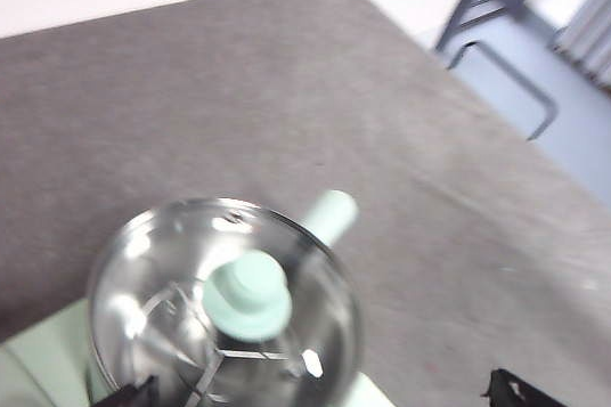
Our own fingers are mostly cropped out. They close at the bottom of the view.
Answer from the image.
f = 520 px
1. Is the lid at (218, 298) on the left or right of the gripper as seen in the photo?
With the gripper as reference, the lid at (218, 298) sits to the left.
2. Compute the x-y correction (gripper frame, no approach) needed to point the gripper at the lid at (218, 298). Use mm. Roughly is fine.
Aligning the claw with the lid at (218, 298) in the tool frame takes 56 millimetres to the left and 41 millimetres down.
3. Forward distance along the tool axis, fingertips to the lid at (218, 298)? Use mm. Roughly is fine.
Along the tool axis, the lid at (218, 298) sits beyond the tool tip by 142 millimetres.
